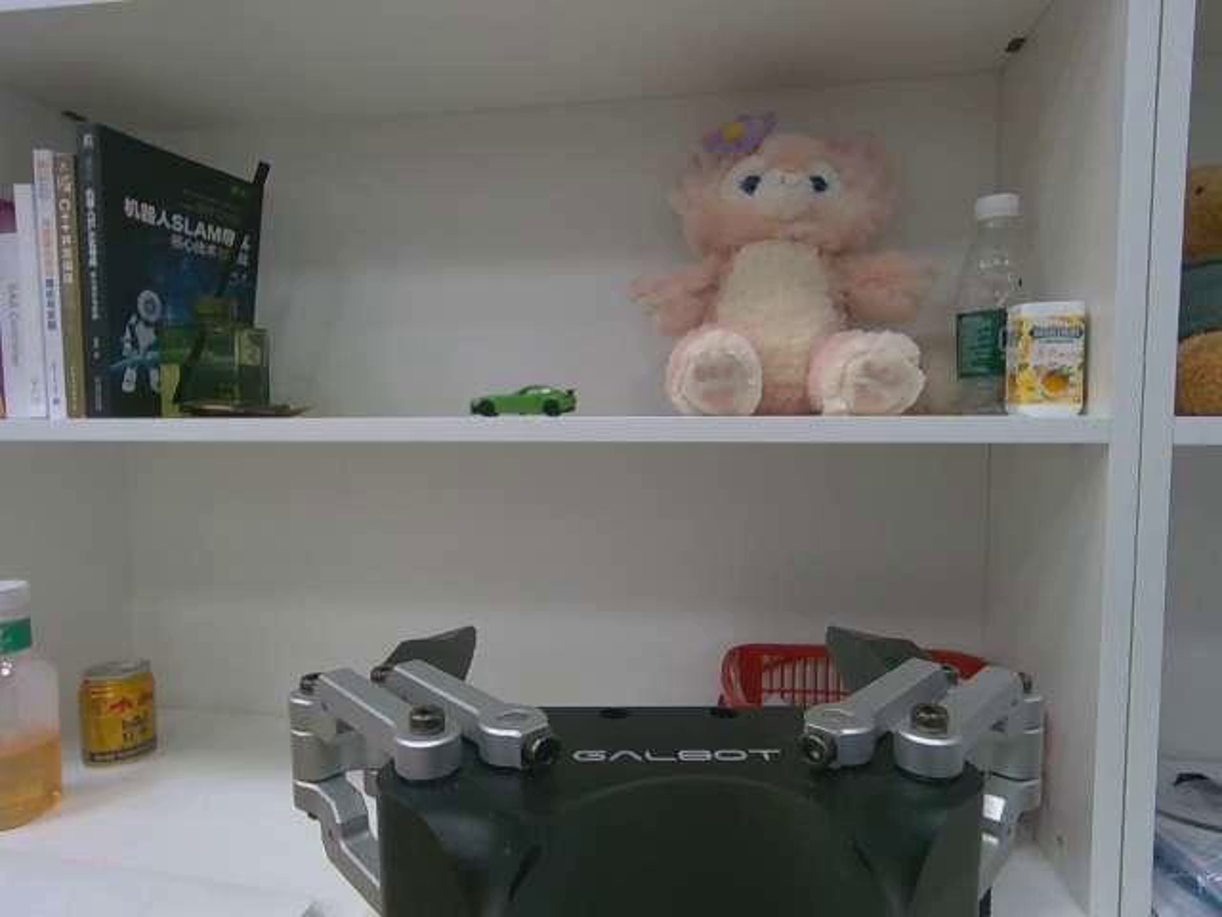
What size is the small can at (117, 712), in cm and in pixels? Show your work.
Physical size ≈ 9.7 cm
Opposite edges: (115, 662), (120, 761)
Size in the image = √((120 − 115)² + (761 − 662)²) = 99 px
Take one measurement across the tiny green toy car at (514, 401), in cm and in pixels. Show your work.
Physical size ≈ 7.9 cm
Opposite edges: (472, 401), (575, 401)
Size in the image = 575 − 472 = 103 px
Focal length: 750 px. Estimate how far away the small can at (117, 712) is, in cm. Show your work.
Depth = focal length × physical size / size in the image = 750 × 9.7 / 99 = 73.5 cm
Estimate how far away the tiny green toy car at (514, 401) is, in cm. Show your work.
Depth = focal length × physical size / size in the image = 750 × 7.9 / 103 = 57.5 cm
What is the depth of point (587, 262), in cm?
77.5
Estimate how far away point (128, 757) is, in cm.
74.8
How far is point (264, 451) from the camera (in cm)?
85.0
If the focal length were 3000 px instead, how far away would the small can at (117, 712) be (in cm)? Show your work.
Depth = focal length × physical size / size in the image = 3000 × 9.7 / 99 = 293.9 cm
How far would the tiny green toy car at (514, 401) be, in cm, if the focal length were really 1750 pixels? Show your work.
Depth = focal length × physical size / size in the image = 1750 × 7.9 / 103 = 134.2 cm
